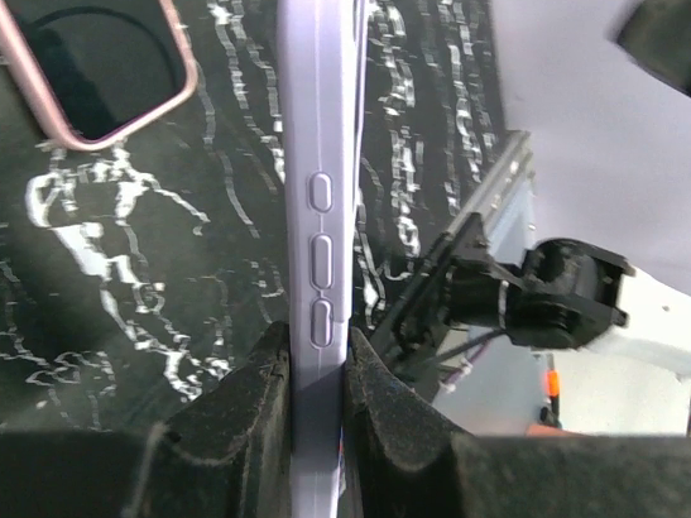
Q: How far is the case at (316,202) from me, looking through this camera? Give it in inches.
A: 3.9 inches
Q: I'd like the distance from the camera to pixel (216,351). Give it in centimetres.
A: 29.1 centimetres
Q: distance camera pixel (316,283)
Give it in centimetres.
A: 10.6 centimetres
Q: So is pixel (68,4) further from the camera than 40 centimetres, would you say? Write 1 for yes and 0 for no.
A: 0
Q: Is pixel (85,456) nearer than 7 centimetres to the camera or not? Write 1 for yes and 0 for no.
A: 1
